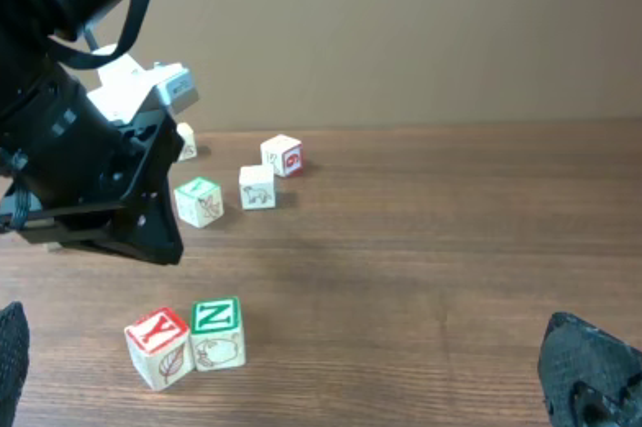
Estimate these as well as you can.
2 centimeters wide hole, the green-printed cube @ (218, 339) pass or not
Answer in JSON.
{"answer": false}

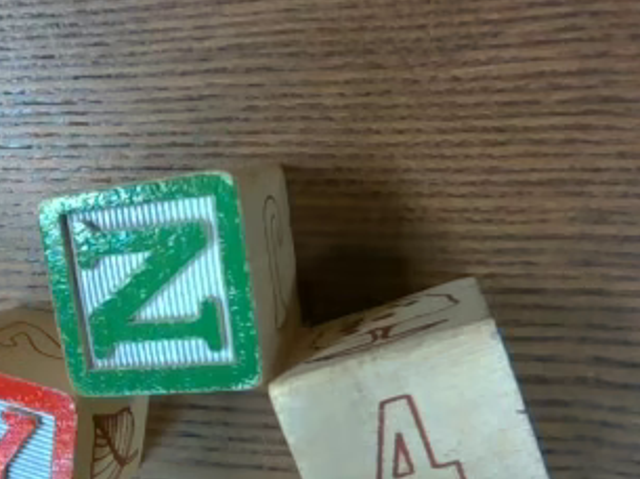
5.6 centimeters wide hole, the green-print cube @ (171, 248) pass or not
Answer in JSON.
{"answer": true}

